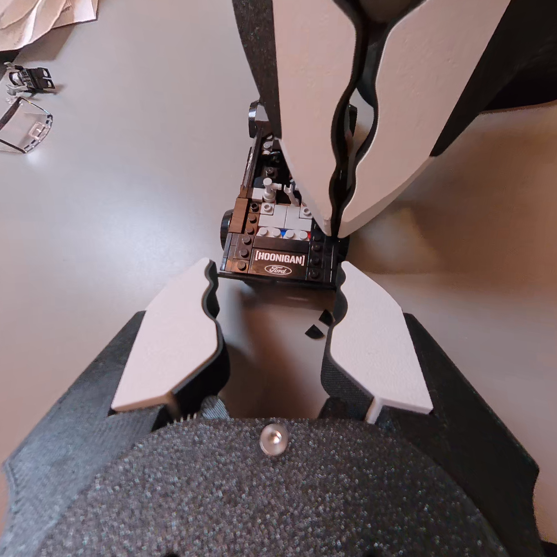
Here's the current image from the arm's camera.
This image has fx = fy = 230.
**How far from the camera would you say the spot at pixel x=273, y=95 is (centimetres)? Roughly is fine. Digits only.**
9

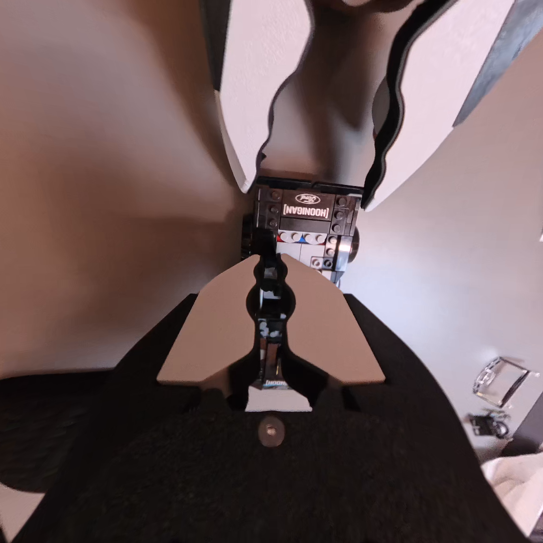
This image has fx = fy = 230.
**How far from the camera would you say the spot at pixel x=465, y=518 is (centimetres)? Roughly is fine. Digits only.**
4

